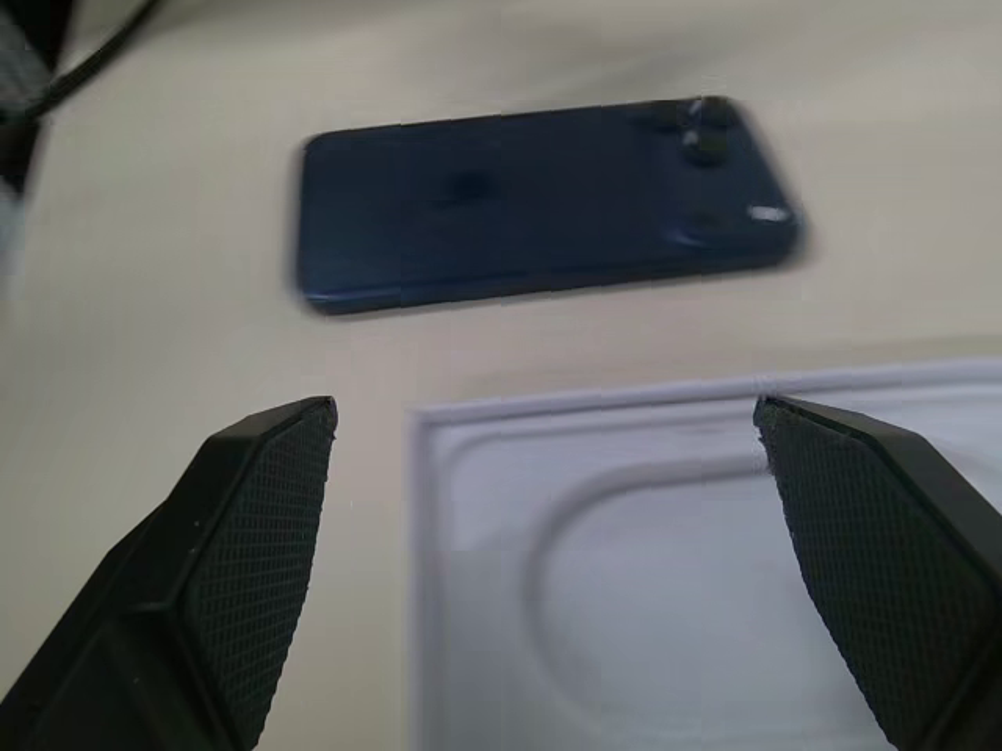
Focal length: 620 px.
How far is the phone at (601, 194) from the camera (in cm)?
19.8
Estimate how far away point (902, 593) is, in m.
0.066
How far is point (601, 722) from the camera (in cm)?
12.4
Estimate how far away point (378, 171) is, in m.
0.206
